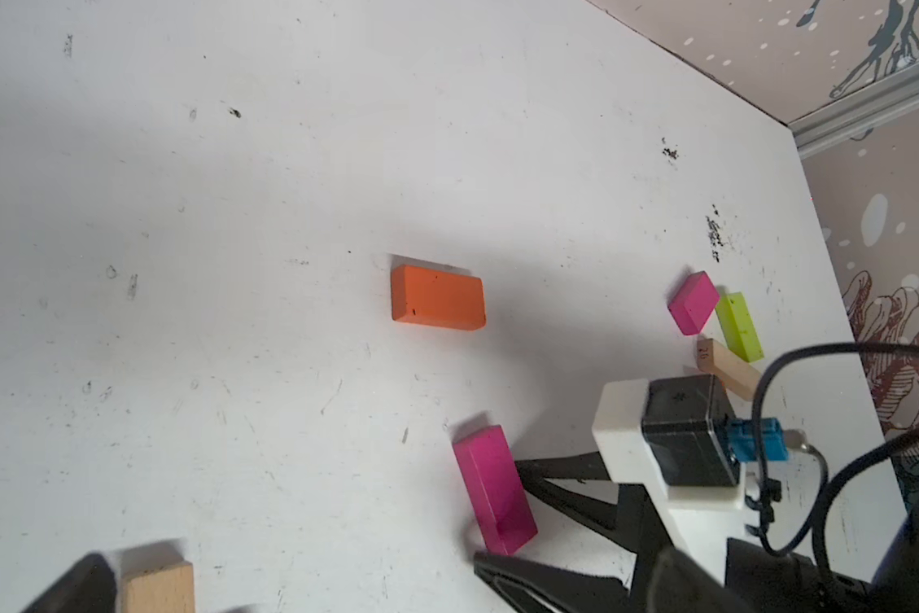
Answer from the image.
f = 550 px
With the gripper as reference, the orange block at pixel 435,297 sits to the right.
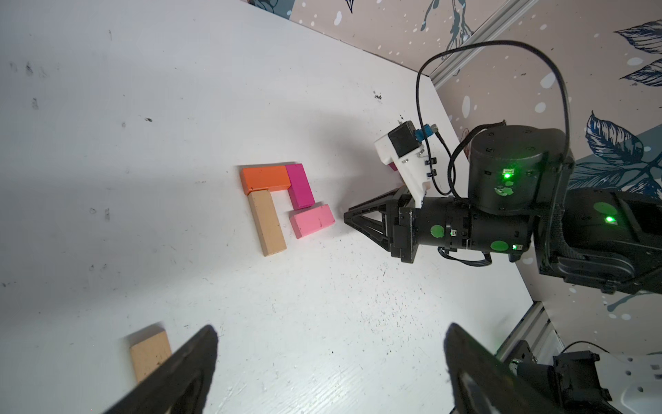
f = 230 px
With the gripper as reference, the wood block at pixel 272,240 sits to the left.
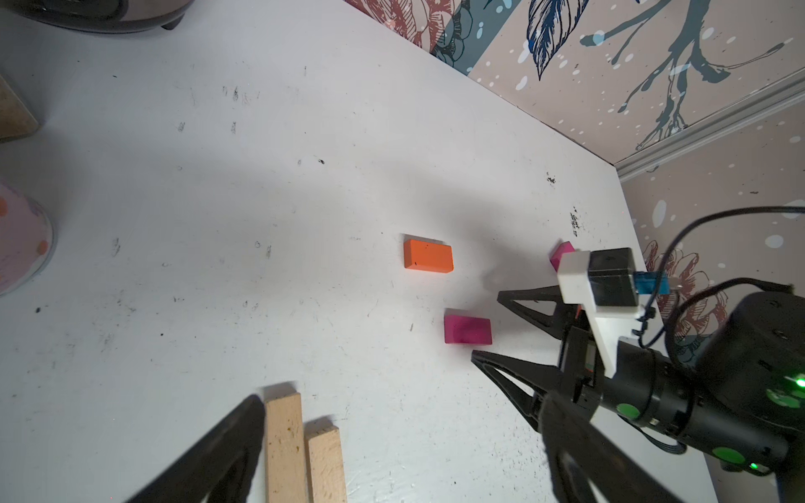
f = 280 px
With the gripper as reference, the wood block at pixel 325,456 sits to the left.
